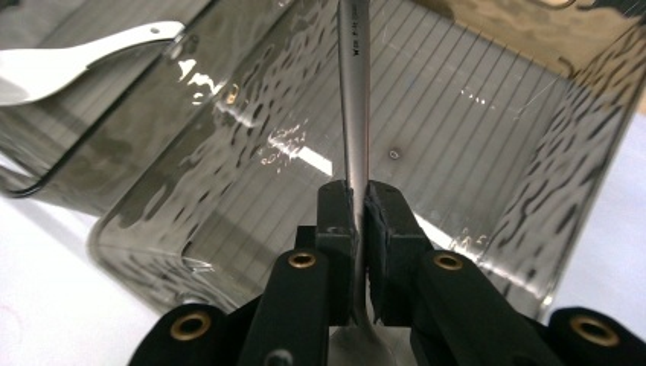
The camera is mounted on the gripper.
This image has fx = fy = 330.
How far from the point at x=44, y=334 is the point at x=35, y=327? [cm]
about 0.7cm

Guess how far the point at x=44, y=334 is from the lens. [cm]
about 18.1cm

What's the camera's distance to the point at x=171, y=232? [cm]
about 17.1cm

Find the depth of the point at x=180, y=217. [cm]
about 17.1cm

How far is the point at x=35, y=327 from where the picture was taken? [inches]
about 7.2in

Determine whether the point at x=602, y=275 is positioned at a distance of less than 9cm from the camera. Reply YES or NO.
NO

